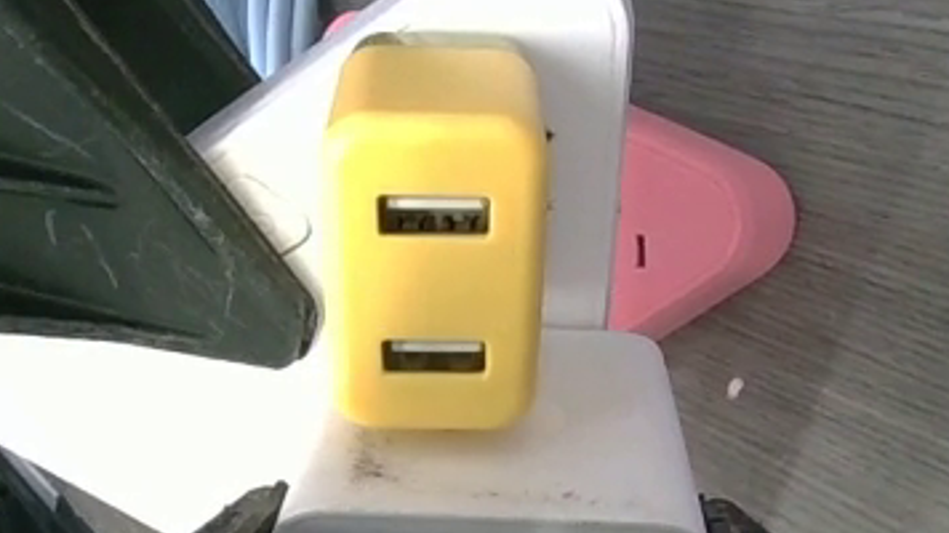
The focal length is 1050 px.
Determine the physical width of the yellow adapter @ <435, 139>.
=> Around 25 mm across.
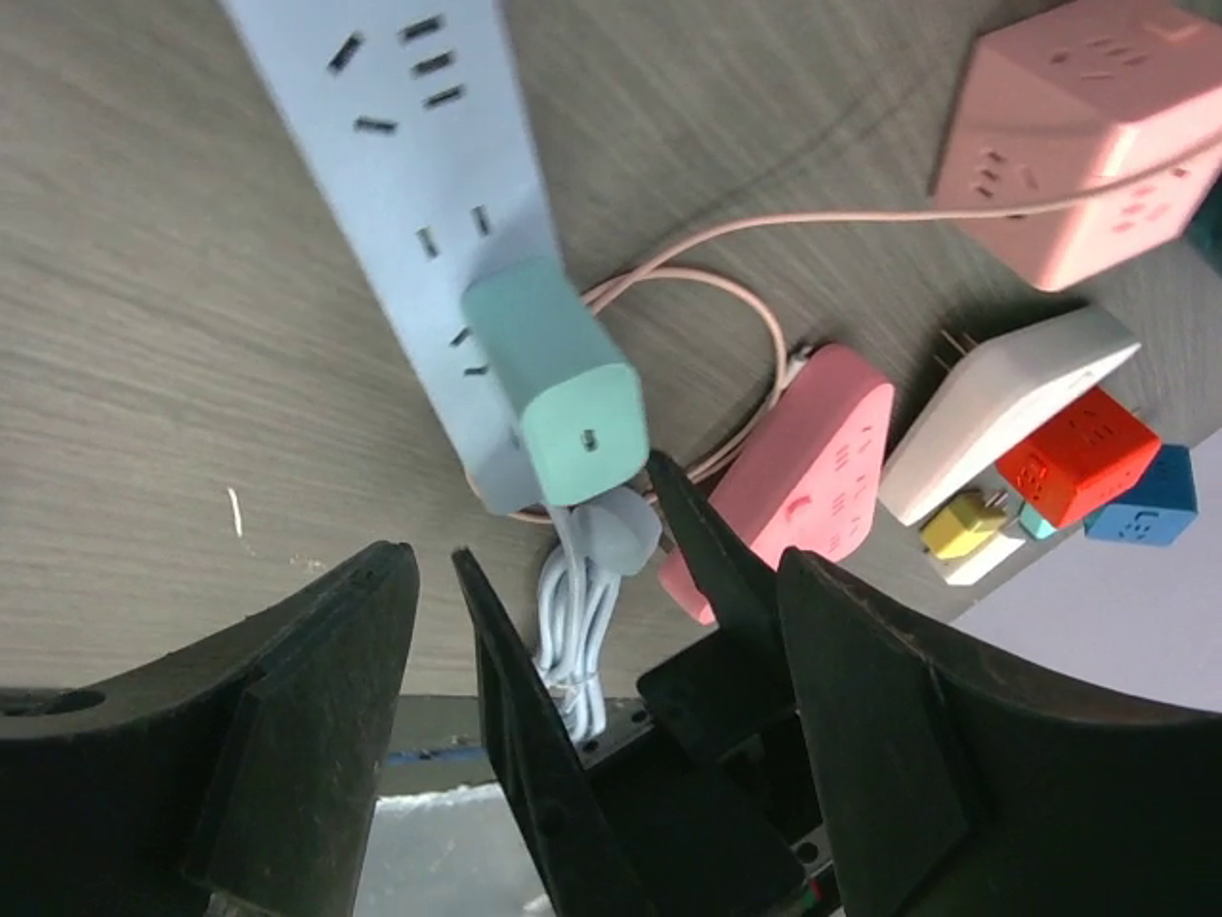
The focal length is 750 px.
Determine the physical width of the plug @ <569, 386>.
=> Around 25 mm across.
